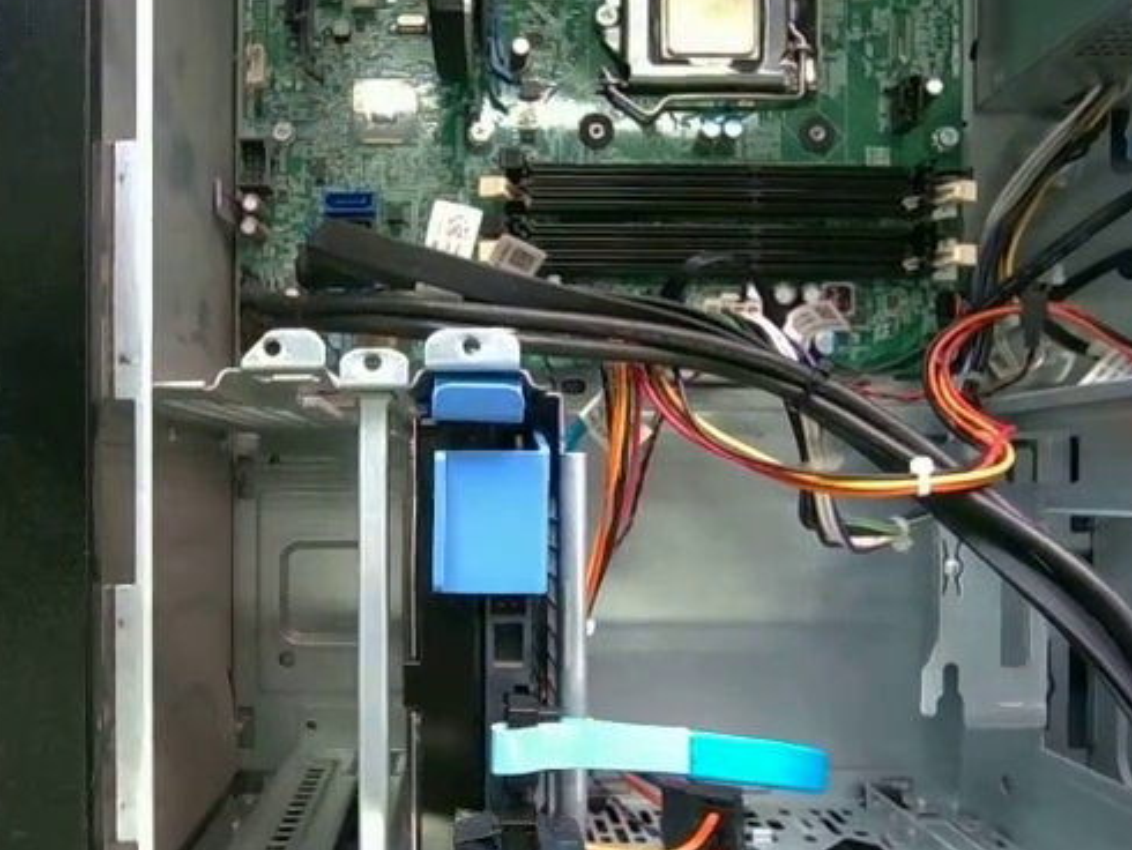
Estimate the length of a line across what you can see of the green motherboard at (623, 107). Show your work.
True size ≈ 24.5 cm
Opposite edges: (243, 107), (962, 107)
Apparent size = 962 - 243 = 719 px
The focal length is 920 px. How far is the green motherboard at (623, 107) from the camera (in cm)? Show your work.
Distance from the camera = focal length × true size / apparent size = 920 × 24.5 / 719 = 31.3 cm
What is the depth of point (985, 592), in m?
0.266
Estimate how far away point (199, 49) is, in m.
0.269
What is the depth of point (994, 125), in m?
0.318
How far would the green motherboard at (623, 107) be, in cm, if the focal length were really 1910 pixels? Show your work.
Distance from the camera = focal length × true size / apparent size = 1910 × 24.5 / 719 = 65.1 cm
